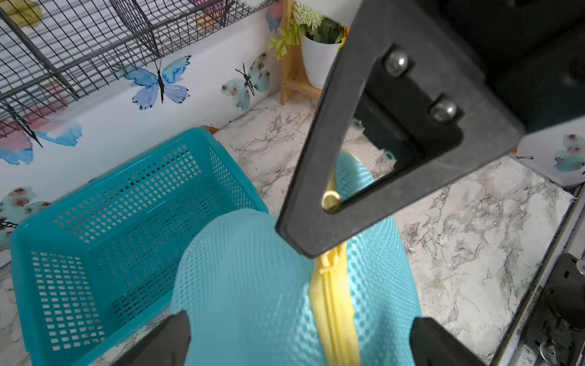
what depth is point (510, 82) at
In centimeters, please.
6.9 cm

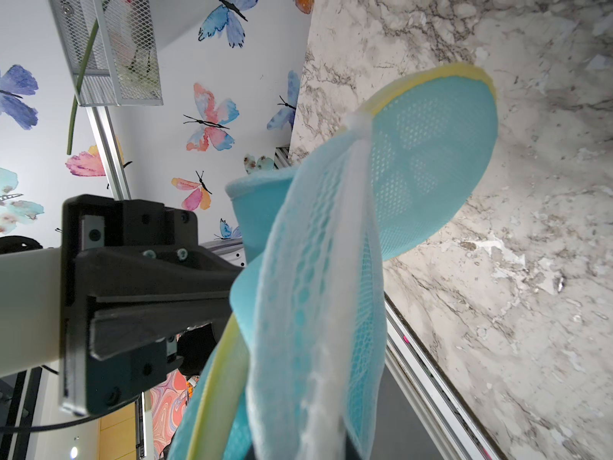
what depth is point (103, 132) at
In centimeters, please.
47.9 cm

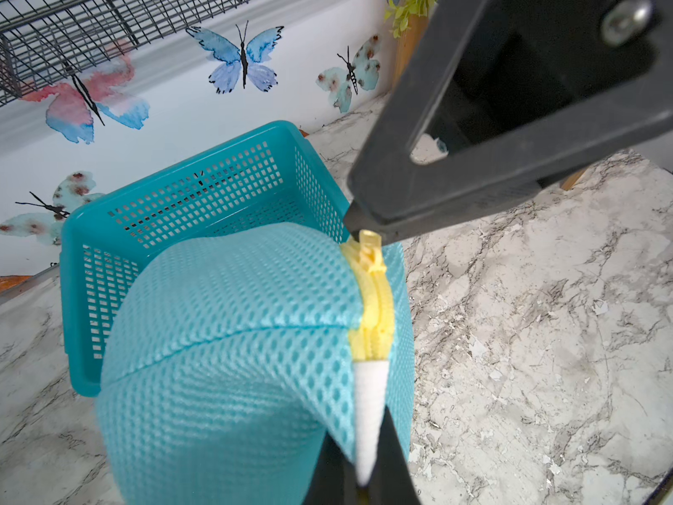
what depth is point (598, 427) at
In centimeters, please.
31.5 cm

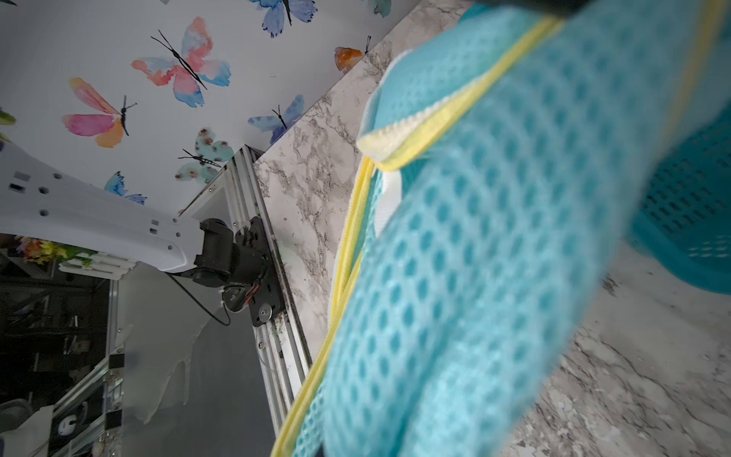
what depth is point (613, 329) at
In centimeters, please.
25.8 cm

